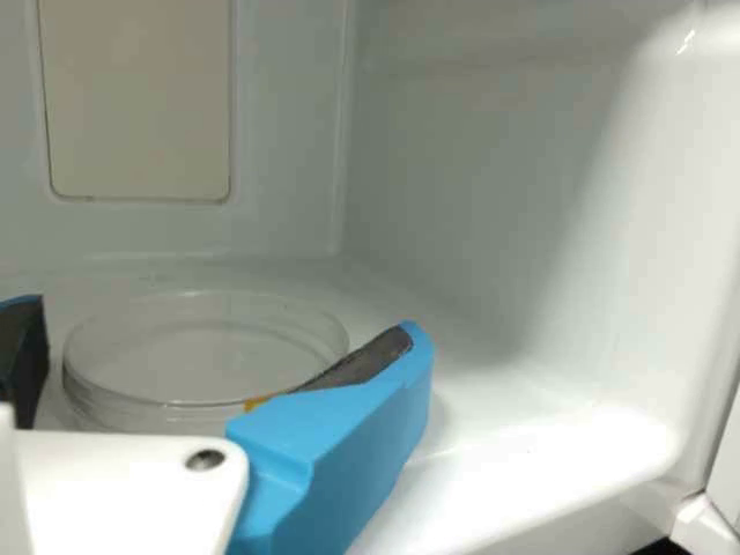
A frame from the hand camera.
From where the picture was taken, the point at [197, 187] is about 32 cm away.
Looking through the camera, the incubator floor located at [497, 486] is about 16 cm away.
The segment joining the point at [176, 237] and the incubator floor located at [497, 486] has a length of 25 cm.
